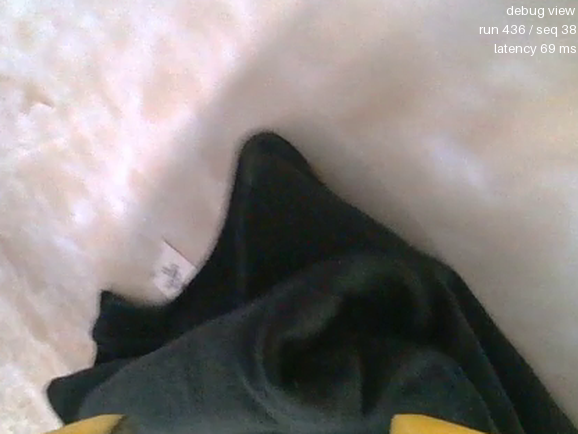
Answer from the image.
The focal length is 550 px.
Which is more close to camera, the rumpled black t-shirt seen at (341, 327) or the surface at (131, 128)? The rumpled black t-shirt seen at (341, 327).
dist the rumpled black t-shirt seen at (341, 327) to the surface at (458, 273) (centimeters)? 3.5 centimeters.
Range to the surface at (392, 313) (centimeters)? 15.0 centimeters.
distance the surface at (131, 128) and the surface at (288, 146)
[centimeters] 7.3 centimeters.
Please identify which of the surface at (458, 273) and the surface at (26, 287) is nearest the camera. The surface at (458, 273).
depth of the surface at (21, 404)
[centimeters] 45.9 centimeters.
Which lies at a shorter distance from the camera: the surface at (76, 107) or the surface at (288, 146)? The surface at (288, 146).
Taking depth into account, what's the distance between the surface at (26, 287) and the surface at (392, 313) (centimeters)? 26.7 centimeters.
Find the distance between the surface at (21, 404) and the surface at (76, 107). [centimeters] 35.0 centimeters.
